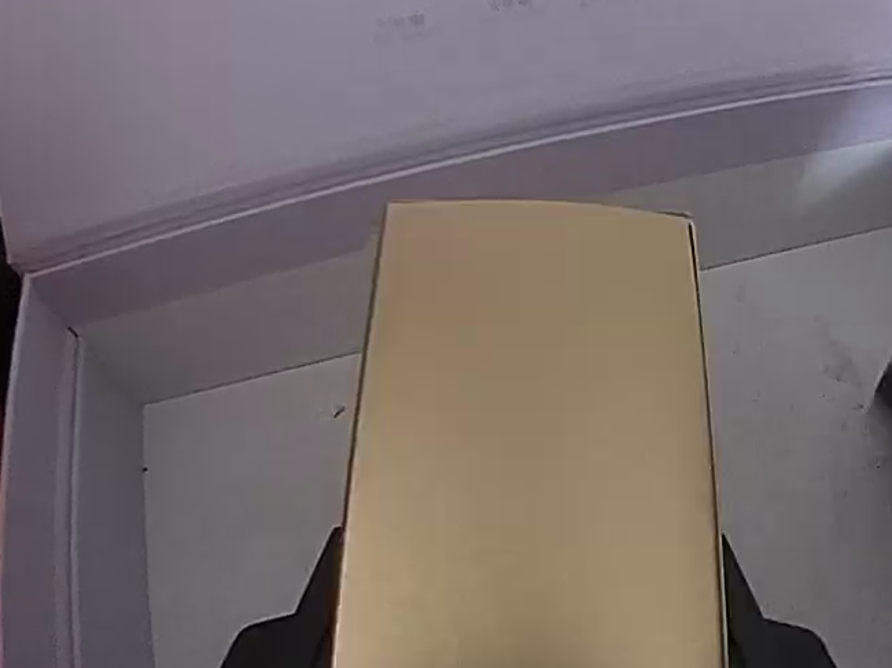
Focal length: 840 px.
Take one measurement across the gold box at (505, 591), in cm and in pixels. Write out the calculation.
Actual span ≈ 4.3 cm
Edge pixels: (339, 588), (721, 596)
Apparent span = √((721 - 339)² + (596 - 588)²) = 382 px
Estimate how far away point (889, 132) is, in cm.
18.0
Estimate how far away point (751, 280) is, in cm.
20.5
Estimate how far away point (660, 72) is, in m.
0.161
